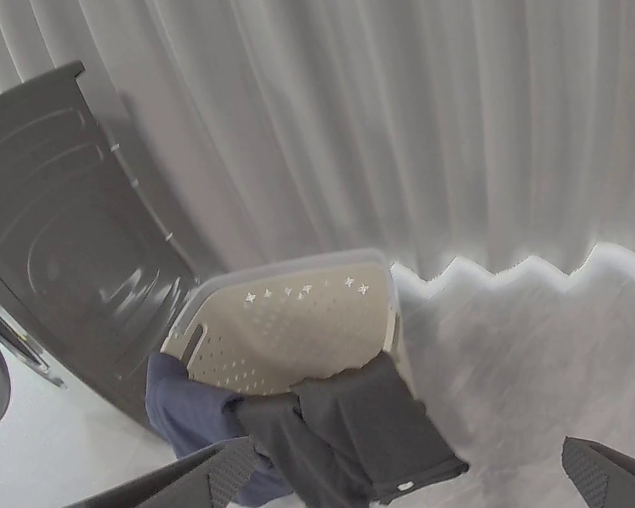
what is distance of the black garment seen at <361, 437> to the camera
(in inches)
14.1
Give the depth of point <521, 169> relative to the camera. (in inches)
24.5
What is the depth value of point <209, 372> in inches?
23.6
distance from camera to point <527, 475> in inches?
17.0
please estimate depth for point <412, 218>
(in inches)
29.4
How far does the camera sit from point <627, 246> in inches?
25.5
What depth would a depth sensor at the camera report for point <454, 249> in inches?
33.3
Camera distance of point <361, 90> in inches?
26.1
